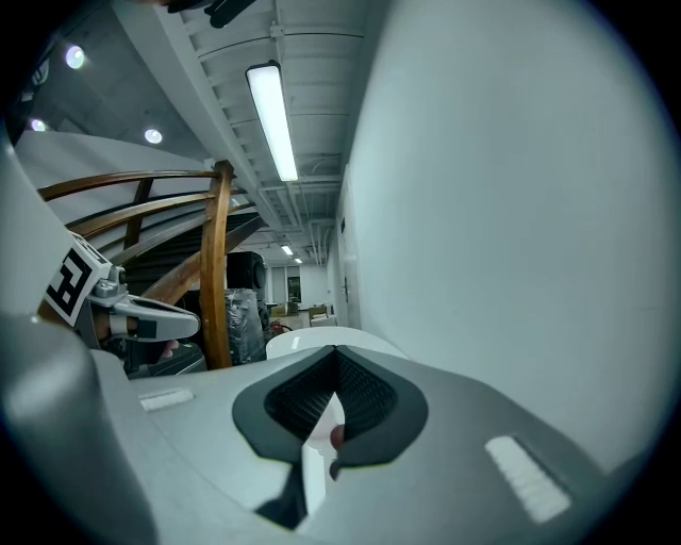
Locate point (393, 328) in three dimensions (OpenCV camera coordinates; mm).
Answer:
(242, 266, 686)

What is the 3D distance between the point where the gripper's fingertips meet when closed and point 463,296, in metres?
0.343

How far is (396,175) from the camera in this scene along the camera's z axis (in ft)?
1.764

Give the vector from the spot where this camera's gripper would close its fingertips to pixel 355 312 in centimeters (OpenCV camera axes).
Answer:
(16.1, 35.8, 141.0)

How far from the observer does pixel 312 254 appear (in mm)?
3820

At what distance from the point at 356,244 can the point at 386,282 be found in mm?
571

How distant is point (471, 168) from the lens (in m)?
0.234

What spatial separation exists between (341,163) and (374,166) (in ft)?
3.983

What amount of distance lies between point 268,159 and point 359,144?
1.197 m

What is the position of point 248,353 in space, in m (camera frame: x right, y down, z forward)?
(-0.993, 0.912, 1.486)

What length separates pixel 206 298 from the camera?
1037mm

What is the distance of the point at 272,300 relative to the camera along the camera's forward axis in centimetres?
399.6

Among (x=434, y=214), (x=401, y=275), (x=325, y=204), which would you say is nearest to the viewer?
(x=434, y=214)

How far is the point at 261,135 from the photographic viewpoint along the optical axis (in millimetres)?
1188

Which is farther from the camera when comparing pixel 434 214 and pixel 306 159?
pixel 306 159

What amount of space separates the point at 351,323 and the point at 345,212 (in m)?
1.255

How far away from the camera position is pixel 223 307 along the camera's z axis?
45.49 inches

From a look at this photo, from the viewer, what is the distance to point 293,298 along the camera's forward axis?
4048mm

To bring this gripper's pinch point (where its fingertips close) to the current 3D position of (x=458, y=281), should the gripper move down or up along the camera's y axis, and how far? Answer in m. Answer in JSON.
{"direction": "up", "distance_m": 0.026}

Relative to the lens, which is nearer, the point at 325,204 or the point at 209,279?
the point at 209,279

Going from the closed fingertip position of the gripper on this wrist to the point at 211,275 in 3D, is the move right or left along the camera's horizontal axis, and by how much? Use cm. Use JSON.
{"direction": "left", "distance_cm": 100.3}

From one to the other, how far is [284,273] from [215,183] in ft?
10.217

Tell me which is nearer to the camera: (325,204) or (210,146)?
(210,146)

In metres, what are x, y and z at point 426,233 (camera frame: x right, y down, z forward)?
(0.248, -0.105, 0.424)

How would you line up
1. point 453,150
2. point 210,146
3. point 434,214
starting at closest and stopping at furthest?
point 453,150
point 434,214
point 210,146

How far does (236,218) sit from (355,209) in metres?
2.496

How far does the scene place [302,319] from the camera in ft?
14.244
